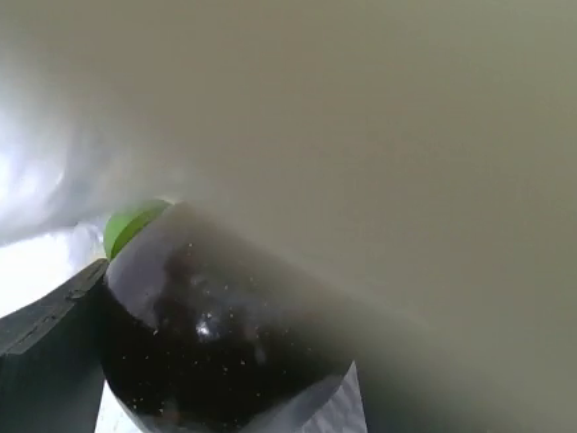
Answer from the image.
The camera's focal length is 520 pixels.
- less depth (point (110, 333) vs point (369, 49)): point (110, 333)
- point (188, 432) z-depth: 3.9 inches
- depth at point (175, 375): 3.8 inches
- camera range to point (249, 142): 6.6 inches
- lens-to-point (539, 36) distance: 5.7 inches
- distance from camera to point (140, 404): 3.9 inches
